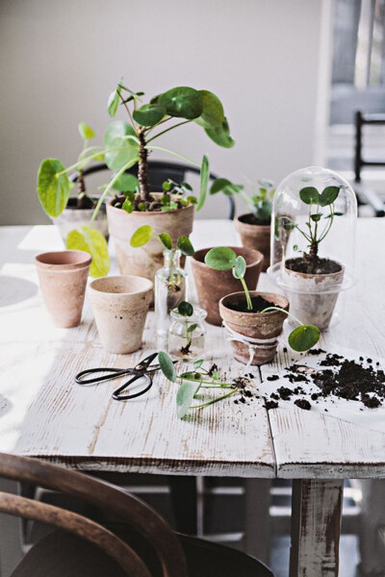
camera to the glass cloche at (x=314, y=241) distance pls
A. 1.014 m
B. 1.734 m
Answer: B.
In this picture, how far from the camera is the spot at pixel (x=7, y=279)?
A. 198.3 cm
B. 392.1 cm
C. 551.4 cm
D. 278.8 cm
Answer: A.
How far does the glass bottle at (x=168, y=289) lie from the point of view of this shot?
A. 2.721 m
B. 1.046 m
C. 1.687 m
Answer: C.
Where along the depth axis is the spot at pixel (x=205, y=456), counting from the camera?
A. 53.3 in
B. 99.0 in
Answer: A.
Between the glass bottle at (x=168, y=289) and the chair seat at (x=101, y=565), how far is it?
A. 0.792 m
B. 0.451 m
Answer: B.
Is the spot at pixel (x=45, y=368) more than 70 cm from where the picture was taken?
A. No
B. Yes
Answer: B.
